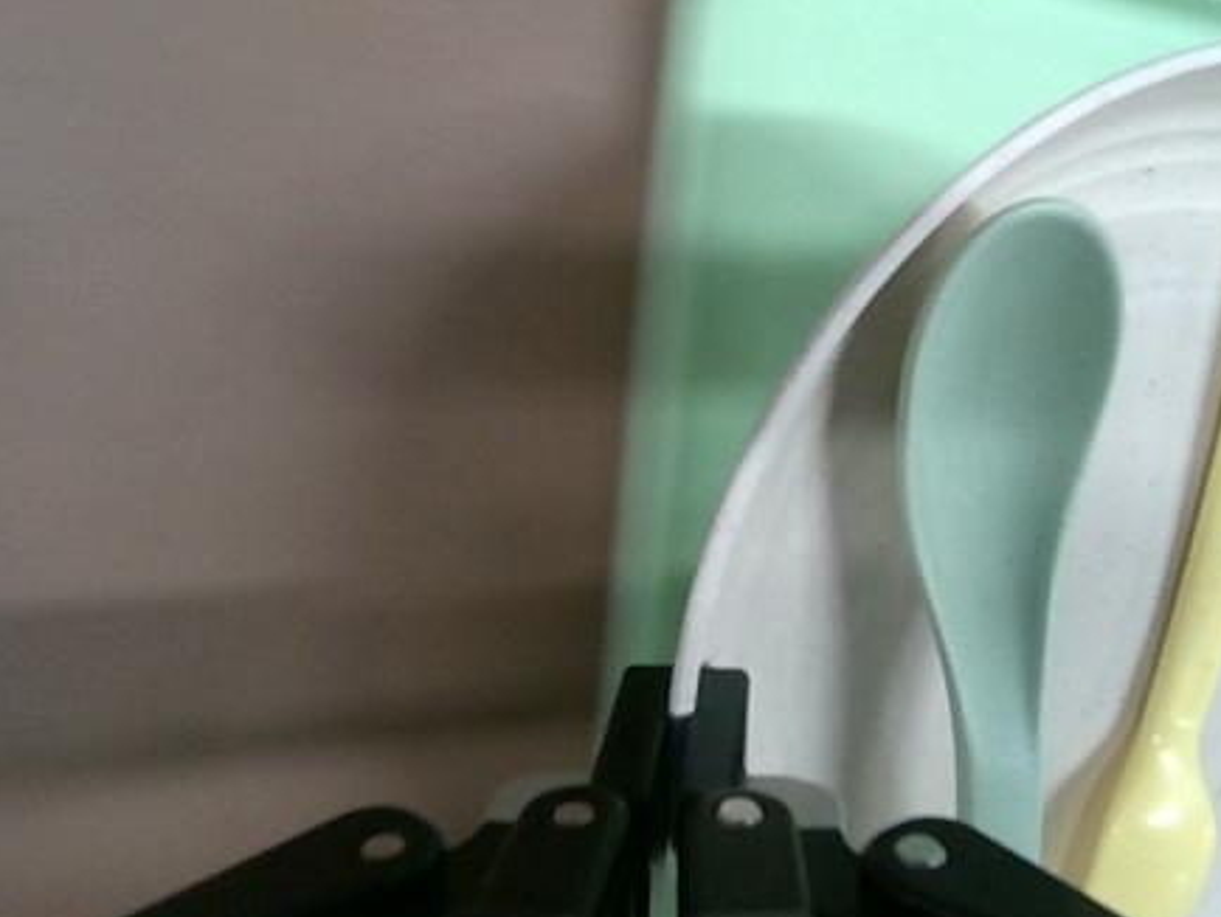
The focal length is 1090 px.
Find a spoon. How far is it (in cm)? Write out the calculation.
Pixel: (1014, 344)
Opposite edges: (954, 727), (1034, 202)
Size in the image = sqrt((1034 - 954)^2 + (727 - 202)^2) = 531 px
True size: about 8.4 cm
Distance = focal length * true size / size in the image = 1090 * 8.4 / 531 = 17.2 cm
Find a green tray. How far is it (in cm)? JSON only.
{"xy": [865, 35], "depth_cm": 23.1}
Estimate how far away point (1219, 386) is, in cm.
19.1
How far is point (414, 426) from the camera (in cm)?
20.6
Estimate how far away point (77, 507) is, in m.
0.186
